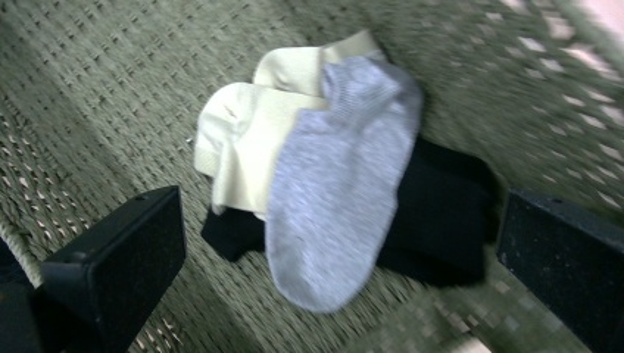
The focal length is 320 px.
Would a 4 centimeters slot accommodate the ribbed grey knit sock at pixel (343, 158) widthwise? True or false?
false

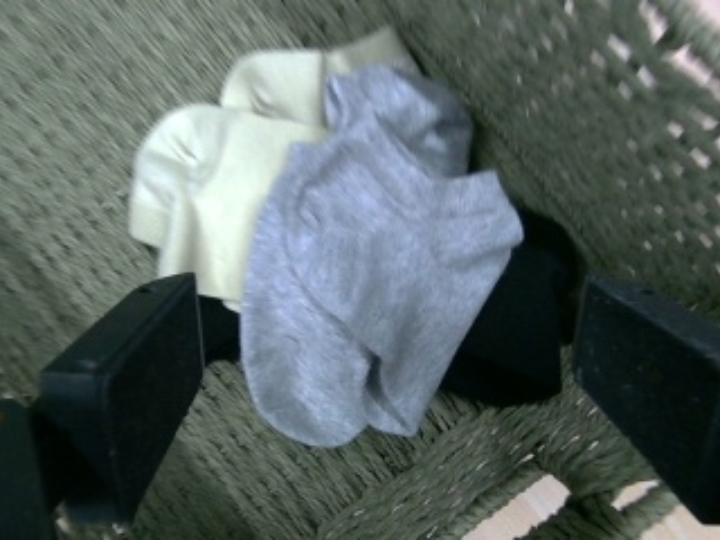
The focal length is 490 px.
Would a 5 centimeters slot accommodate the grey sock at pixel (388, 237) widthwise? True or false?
false

